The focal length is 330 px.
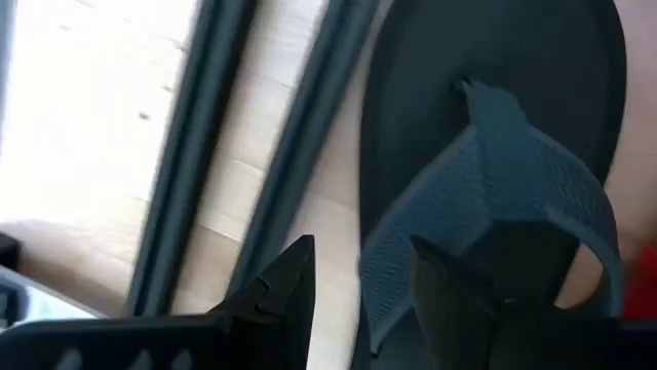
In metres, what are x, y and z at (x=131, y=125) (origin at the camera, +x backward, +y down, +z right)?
(-0.188, -0.035, -0.114)

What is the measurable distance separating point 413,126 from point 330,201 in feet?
0.192

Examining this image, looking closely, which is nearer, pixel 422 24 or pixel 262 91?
pixel 422 24

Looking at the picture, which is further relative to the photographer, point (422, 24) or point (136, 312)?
point (136, 312)

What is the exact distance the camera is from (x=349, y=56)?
15.3 centimetres

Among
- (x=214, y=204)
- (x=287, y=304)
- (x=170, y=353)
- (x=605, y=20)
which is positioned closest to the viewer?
(x=170, y=353)

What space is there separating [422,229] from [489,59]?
3.38 inches

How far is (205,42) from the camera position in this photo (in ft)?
0.534

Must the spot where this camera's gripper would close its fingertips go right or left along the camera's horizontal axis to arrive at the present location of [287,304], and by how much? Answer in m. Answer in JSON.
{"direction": "left", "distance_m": 0.018}

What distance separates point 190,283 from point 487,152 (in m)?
0.185

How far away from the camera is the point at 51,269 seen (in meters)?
0.221

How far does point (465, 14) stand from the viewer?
5.71 inches

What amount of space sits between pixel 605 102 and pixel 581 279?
0.086m

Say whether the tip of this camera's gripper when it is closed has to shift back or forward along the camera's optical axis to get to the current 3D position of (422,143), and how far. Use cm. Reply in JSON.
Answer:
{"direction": "forward", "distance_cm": 5.2}

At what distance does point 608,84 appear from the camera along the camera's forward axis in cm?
14.3

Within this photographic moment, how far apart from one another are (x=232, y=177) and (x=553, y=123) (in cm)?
16.1

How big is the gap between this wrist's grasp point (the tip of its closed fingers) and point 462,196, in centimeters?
3.9

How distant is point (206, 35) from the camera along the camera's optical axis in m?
0.162

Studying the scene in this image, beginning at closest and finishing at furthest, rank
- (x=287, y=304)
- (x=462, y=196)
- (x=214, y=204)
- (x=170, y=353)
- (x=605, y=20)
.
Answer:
(x=170, y=353) < (x=287, y=304) < (x=462, y=196) < (x=605, y=20) < (x=214, y=204)

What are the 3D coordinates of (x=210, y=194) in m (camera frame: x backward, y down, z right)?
(-0.191, 0.004, -0.069)

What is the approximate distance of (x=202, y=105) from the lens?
171 millimetres

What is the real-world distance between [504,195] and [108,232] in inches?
8.77

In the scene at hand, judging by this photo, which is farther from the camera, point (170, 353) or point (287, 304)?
point (287, 304)

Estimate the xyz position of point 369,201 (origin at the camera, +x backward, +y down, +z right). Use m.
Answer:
(-0.176, 0.007, 0.020)

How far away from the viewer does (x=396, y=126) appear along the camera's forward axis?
6.35 inches

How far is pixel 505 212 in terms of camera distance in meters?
0.113

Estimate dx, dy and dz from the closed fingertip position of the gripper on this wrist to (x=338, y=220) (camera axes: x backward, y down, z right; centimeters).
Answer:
(-7.4, -0.1, -0.6)
